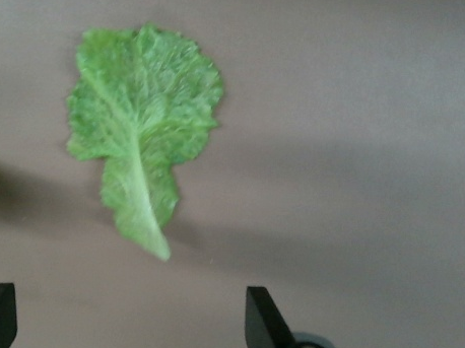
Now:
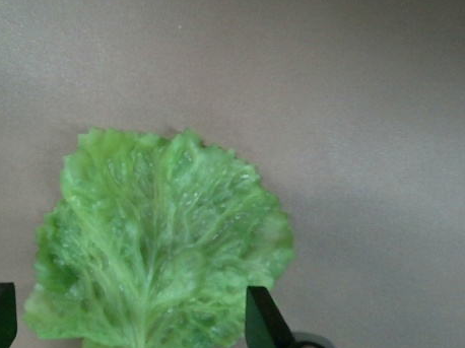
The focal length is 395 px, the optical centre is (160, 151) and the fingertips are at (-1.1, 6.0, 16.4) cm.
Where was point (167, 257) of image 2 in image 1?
[146, 102]
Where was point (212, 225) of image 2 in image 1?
[172, 81]
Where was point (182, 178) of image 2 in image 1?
[148, 53]
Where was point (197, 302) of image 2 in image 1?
[169, 130]
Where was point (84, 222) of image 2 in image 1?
[94, 87]
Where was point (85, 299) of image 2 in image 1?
[102, 137]
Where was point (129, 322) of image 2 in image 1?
[129, 143]
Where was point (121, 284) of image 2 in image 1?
[121, 121]
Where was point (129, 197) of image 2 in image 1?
[119, 71]
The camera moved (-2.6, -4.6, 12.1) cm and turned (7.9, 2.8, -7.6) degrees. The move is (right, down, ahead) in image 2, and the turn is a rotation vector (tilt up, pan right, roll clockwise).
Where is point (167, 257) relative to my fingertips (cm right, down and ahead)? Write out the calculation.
Same point in image 1: (146, 102)
Lens distortion: small
With the camera's turn undone = (146, 102) rotated by (-7.9, -2.8, 7.6) degrees = (130, 154)
Parallax in y = 154 - 257 = -103 px
Pixels from centre = 154 - 151 = 3 px
Depth = (focal length * move down - pixels from centre * move ahead) / parallax = (395 * (-4.6) - 3 * 12.1) / (-103) = (-1817 - 36.3) / (-103) = -1853.3 / (-103) = 18.0 cm
Right of the camera = (x - centre x) * depth / focal length = (167 - 160) * 18.0 / 395 = 0.3 cm
Down from the camera = (y - centre y) * depth / focal length = (257 - 151) * 18.0 / 395 = 4.8 cm
Offset = (right, down, depth) - fingertips = (0.3, 4.8, 18.0) - (-1.1, 6.0, 16.4) = (1.4, -1.2, 1.6) cm
Between the fingers? no
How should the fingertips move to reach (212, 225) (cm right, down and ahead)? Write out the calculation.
Same point in image 1: (172, 81)
Lens distortion: small
With the camera's turn undone = (172, 81) rotated by (-7.9, -2.8, 7.6) degrees = (158, 137)
Parallax in y = 137 - 225 = -88 px
Pixels from centre = 137 - 151 = -14 px
Depth = (focal length * move down - pixels from centre * move ahead) / parallax = (395 * (-4.6) - (-14) * 12.1) / (-88) = (-1817 - (-169.4)) / (-88) = -1647.6 / (-88) = 18.7 cm
Right of the camera = (x - centre x) * depth / focal length = (212 - 160) * 18.7 / 395 = 2.5 cm
Down from the camera = (y - centre y) * depth / focal length = (225 - 151) * 18.7 / 395 = 3.5 cm
Offset = (right, down, depth) - fingertips = (2.5, 3.5, 18.7) - (-1.1, 6.0, 16.4) = (3.6, -2.5, 2.3) cm
Between the fingers? no
